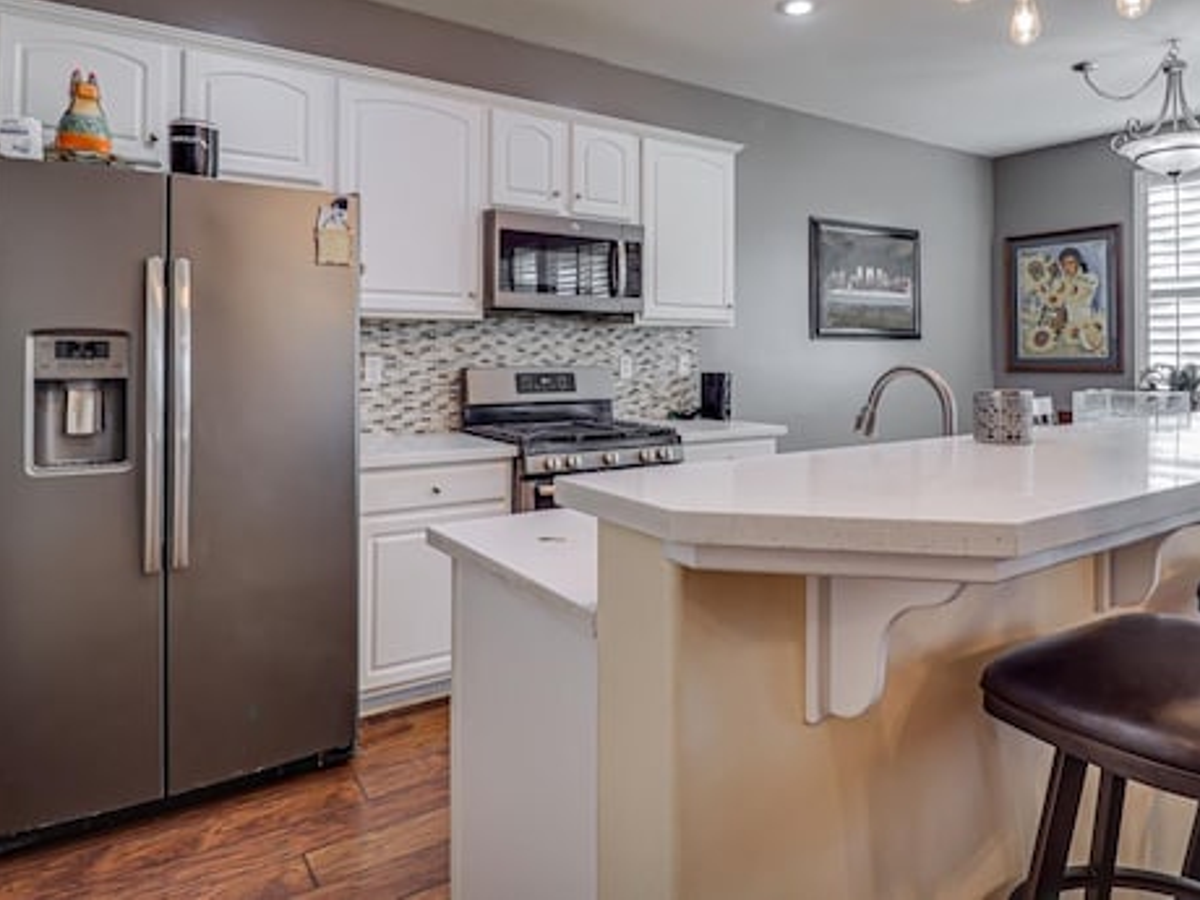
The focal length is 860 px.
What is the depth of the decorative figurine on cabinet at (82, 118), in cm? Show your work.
Edges: (79, 67), (76, 158)
Physical span ≈ 23.9 cm
Span in pixels = √((79 − 76)² + (158 − 67)²) = 91 px
Distance = focal length × physical span / span in pixels = 860 × 23.9 / 91 = 225.9 cm
